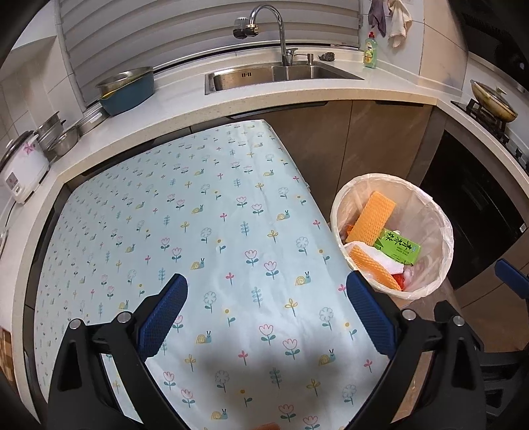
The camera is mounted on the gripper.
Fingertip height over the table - 10.9 cm
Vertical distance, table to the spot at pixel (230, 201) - 0.0 cm
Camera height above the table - 23.2 cm
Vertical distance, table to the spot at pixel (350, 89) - 5.3 cm
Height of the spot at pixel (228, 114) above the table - 2.6 cm
